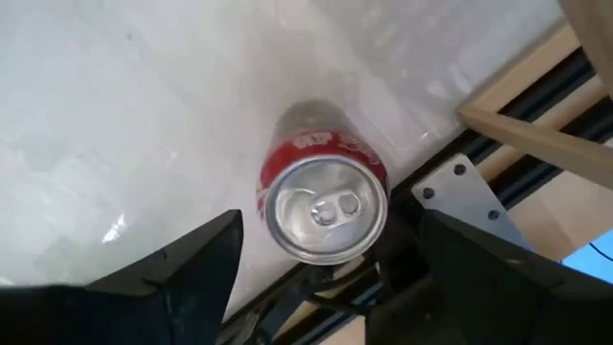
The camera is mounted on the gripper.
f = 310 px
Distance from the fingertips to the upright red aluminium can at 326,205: 3.9 cm.
